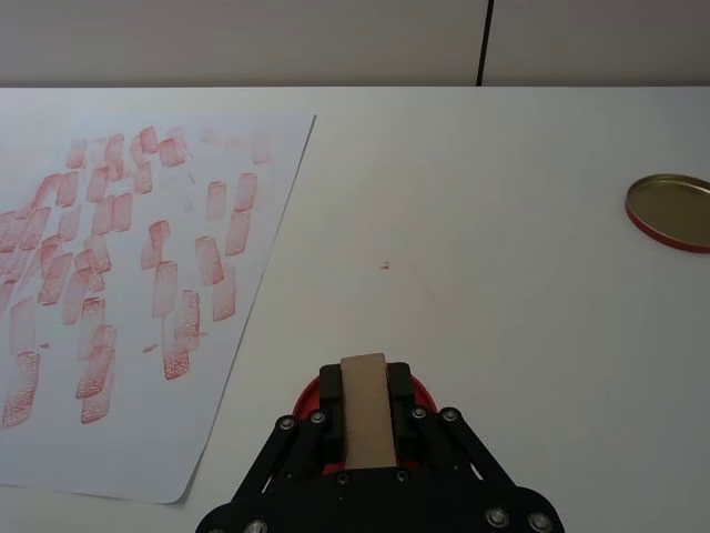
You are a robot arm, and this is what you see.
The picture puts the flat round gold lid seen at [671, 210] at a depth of 25.4 cm.
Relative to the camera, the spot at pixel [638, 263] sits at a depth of 23.7 cm.
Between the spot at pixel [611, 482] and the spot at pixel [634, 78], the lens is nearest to the spot at pixel [611, 482].
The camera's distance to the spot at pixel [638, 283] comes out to 23.0 cm.
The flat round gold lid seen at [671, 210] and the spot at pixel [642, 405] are 12.8 cm apart.
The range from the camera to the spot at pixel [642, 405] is 19.0 cm.
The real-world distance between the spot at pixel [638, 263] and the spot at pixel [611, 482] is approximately 12.2 cm.
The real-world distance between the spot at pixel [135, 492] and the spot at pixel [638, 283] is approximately 26.2 cm.
